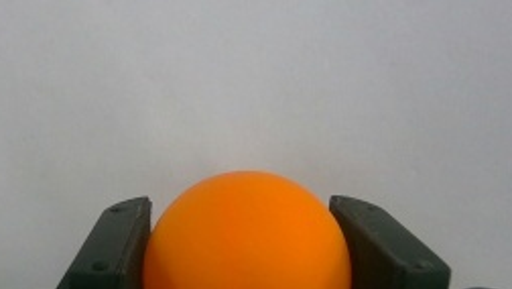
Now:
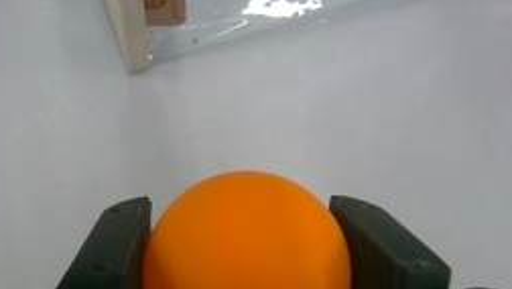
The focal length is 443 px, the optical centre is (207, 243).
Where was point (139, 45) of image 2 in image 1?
out of view
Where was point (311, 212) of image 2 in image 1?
moved
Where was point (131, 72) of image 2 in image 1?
out of view
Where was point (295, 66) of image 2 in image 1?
out of view
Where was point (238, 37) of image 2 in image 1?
out of view
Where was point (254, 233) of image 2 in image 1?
moved
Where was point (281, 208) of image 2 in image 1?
moved
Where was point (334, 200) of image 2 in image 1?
on the gripper
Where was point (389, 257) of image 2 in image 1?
on the gripper
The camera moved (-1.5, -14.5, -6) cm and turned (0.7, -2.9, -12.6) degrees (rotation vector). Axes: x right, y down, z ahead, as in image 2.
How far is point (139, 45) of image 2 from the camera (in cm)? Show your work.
In image 1: out of view, so can't triangulate
Depth by eye: about 19.9 cm
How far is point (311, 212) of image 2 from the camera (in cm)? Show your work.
In image 1: it moved, so can't triangulate
Depth by eye: about 8.8 cm
